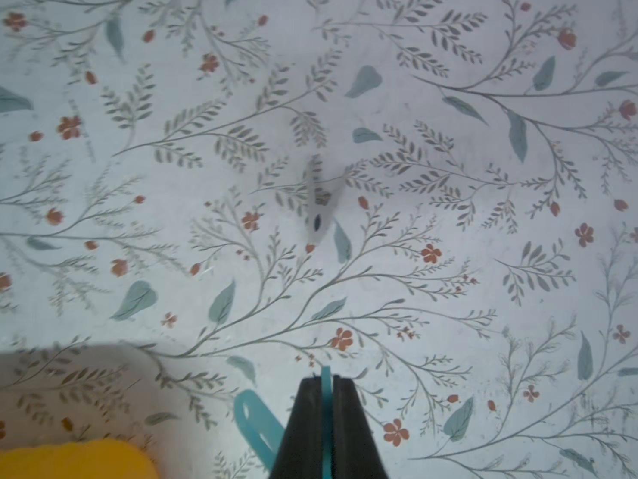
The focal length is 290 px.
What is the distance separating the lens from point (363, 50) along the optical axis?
221 millimetres

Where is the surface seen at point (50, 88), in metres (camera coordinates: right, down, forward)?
(-0.194, -0.102, 0.211)

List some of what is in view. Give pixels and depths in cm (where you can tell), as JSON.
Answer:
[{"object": "teal clothespin", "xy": [264, 432]}, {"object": "desk", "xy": [454, 201], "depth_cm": 22.2}]

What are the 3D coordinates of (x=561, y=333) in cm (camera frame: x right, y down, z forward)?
(19.2, 6.9, 22.5)

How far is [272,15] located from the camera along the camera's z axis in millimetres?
219

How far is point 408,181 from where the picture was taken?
221mm

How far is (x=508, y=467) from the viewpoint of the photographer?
0.726ft

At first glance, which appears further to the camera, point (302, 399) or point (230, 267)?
point (230, 267)

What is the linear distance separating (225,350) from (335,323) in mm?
82

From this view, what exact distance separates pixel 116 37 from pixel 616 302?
1.417 ft

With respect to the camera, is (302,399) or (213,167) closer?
(302,399)

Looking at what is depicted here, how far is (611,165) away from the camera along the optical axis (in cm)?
22.9

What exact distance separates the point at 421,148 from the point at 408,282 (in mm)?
97

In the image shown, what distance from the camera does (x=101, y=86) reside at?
8.36 inches

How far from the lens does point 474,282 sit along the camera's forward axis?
0.729 feet

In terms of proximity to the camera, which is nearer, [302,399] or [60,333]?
[302,399]

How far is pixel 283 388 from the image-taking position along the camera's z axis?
0.215 m

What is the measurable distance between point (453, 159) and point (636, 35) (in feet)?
0.627
